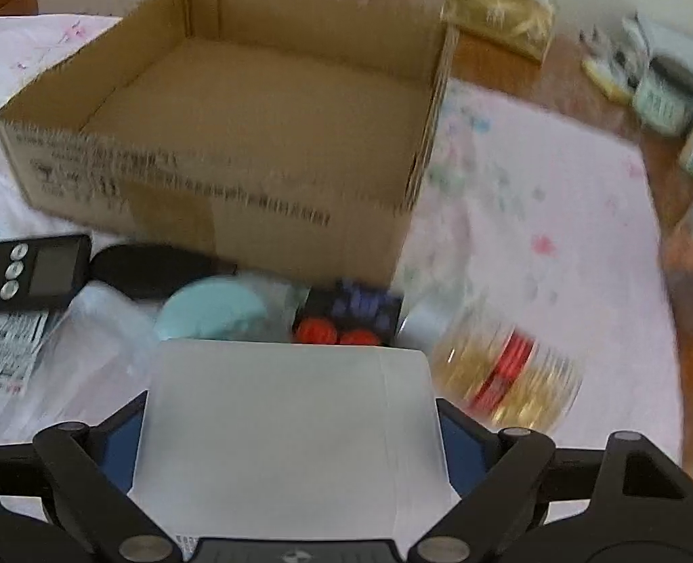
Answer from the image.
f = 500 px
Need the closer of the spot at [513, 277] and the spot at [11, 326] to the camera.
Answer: the spot at [11, 326]
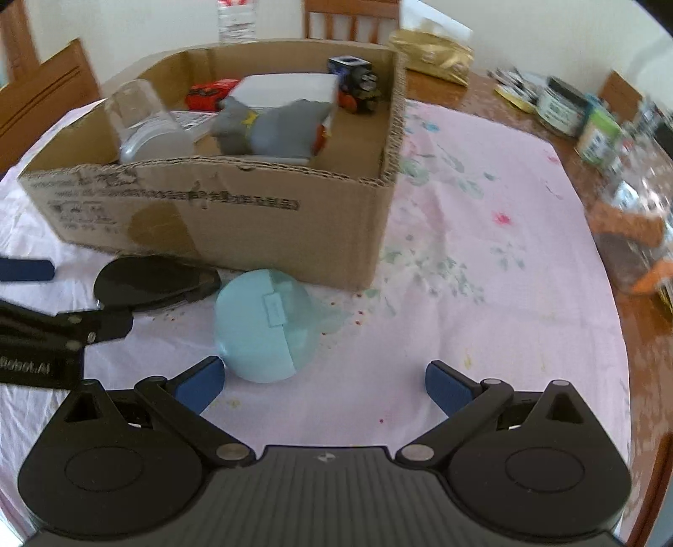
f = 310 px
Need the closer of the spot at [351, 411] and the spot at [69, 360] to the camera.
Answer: the spot at [69, 360]
